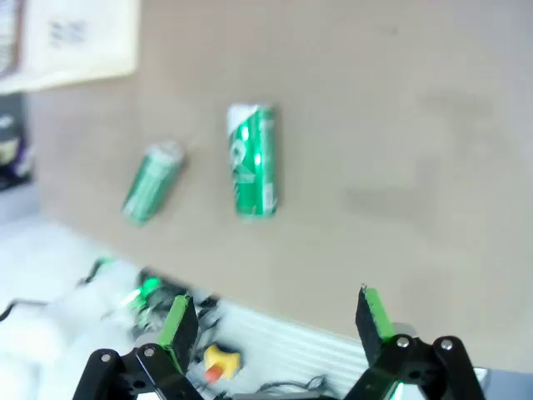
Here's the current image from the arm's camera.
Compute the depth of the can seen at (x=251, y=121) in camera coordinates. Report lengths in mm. roughly 309 mm
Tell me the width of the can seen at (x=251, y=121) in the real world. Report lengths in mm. roughly 49 mm
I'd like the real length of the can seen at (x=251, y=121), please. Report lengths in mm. roughly 125 mm
